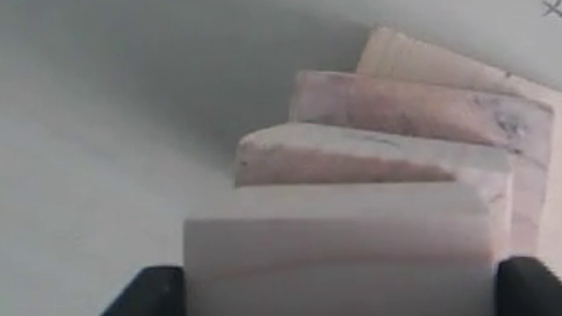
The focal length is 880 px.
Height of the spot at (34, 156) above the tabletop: 0.000 m.
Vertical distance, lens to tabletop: 0.345 m.
